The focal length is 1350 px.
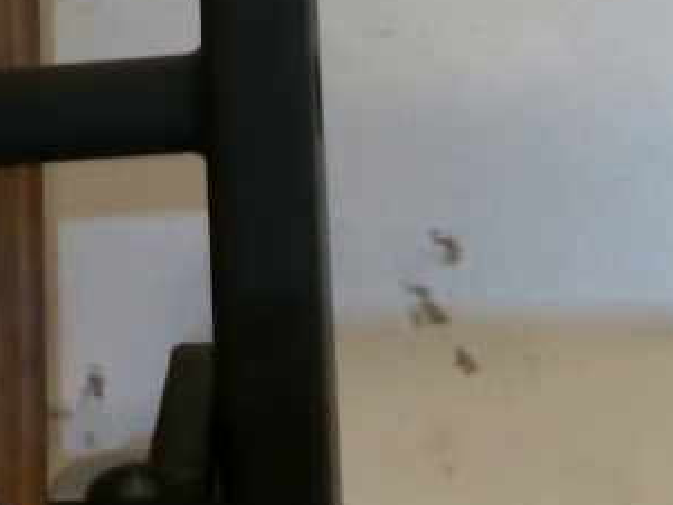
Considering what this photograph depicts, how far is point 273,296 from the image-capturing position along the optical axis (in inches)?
6.48

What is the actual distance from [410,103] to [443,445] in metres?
0.061

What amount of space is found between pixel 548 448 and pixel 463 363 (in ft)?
0.067

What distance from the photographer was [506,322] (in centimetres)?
24.3

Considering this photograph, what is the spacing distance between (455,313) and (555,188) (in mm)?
29

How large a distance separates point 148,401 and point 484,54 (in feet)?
0.291

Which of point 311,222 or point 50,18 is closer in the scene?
point 311,222

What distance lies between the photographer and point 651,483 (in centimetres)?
23.9

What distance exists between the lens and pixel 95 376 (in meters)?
0.253

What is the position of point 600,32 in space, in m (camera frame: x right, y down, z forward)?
(0.047, -0.039, 0.241)

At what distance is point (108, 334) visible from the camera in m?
0.253

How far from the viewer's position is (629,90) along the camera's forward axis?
240 mm

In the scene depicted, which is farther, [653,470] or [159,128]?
[653,470]

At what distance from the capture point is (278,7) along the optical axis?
167 millimetres

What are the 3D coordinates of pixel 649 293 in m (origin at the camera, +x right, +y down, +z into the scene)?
(0.054, 0.007, 0.240)

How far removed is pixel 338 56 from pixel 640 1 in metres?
0.055

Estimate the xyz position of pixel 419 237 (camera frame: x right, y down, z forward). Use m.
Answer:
(0.015, -0.003, 0.245)

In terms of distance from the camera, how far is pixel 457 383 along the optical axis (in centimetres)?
24.4

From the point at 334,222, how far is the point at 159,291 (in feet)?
0.115

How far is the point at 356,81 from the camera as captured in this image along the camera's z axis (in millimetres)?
247

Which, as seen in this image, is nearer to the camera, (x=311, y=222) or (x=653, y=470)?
(x=311, y=222)
